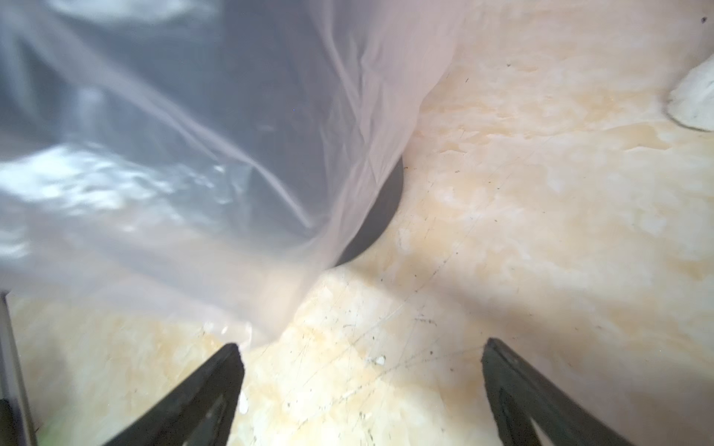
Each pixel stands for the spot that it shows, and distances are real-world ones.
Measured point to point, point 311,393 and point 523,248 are 201 millimetres apart.
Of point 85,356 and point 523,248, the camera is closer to point 523,248.
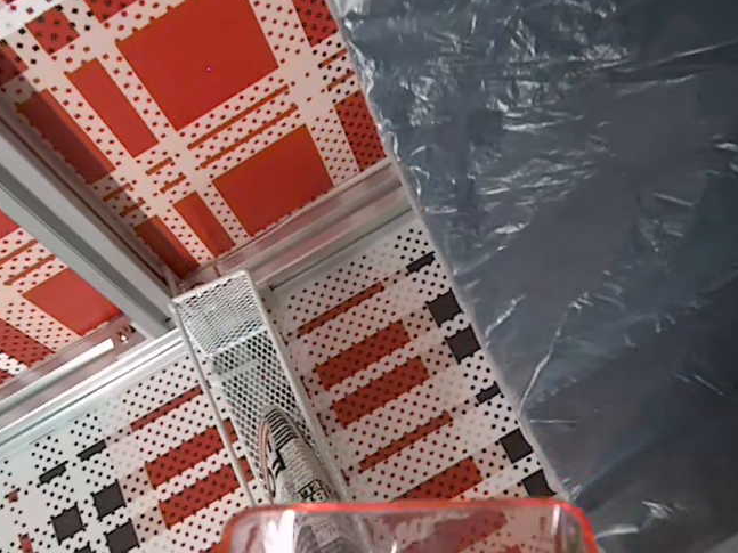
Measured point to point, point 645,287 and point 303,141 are 343 millimetres apart.
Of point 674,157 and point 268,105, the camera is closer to point 674,157.
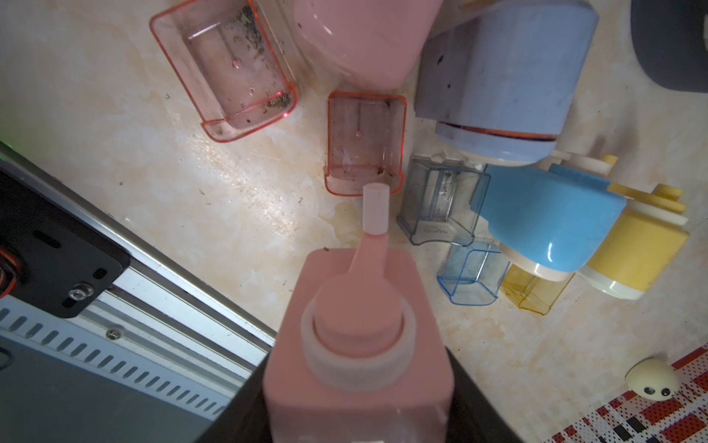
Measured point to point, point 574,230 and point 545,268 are 31 millimetres apart.
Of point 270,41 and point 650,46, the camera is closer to point 270,41.
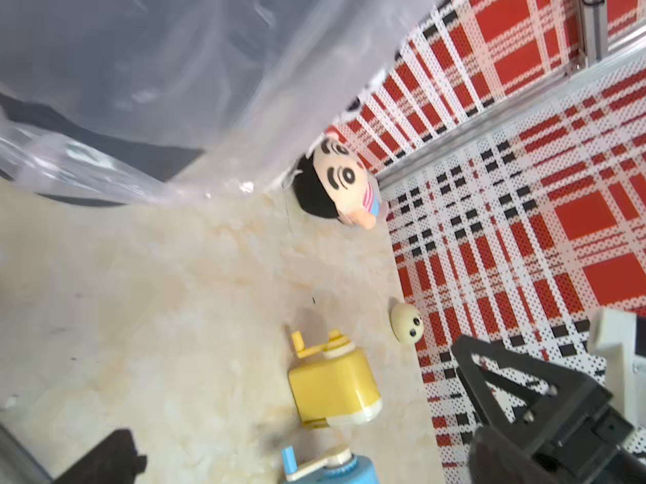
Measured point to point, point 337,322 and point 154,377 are 282 millimetres apart.
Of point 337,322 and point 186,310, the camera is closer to point 186,310.
